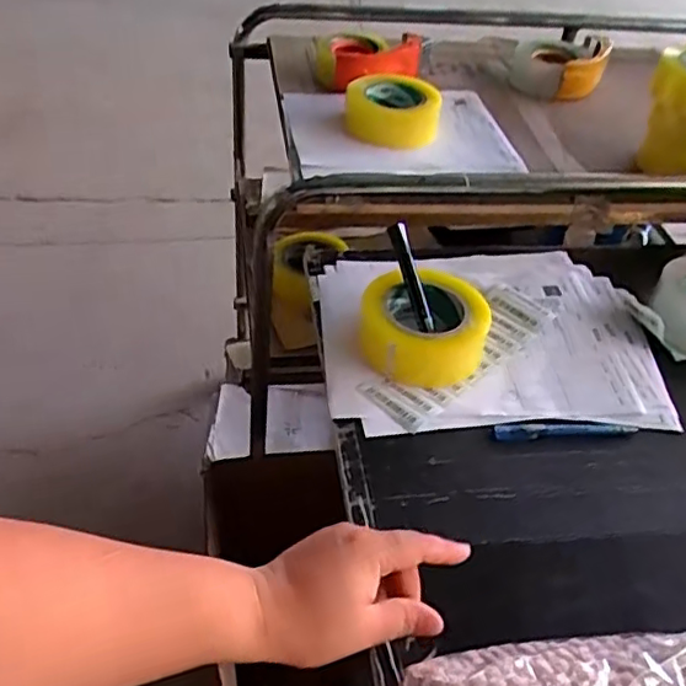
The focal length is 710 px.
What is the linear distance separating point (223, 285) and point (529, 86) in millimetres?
955

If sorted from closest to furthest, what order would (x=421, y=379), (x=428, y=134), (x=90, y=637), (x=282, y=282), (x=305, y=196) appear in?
1. (x=90, y=637)
2. (x=421, y=379)
3. (x=305, y=196)
4. (x=428, y=134)
5. (x=282, y=282)

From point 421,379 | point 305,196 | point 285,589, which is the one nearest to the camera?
point 285,589

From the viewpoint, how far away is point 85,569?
375mm

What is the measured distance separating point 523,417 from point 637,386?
0.412 ft

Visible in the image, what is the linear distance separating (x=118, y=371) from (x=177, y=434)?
29.6 centimetres

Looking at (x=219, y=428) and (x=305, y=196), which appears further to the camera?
(x=219, y=428)

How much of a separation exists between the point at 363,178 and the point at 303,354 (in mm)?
295

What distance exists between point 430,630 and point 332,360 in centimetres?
29.0

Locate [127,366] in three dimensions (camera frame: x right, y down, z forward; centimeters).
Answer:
(-56.6, 6.3, 185.8)

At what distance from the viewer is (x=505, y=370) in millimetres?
686

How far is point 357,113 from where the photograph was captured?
3.187 ft

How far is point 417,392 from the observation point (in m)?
0.65

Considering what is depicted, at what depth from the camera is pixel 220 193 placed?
228.6cm

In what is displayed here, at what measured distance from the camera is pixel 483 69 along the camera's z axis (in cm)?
108.3

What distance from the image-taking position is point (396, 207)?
2.753 feet

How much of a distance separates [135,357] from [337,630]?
154.5 cm

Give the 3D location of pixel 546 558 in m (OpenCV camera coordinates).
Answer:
(0.155, 0.164, 0.539)

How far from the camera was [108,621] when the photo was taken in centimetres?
36.9

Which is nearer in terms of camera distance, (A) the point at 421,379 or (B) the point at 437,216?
(A) the point at 421,379

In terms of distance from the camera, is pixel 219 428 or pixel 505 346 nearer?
pixel 505 346

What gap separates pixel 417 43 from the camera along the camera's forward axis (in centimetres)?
105.4

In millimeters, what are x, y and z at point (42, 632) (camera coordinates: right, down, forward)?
(-149, 143, 351)
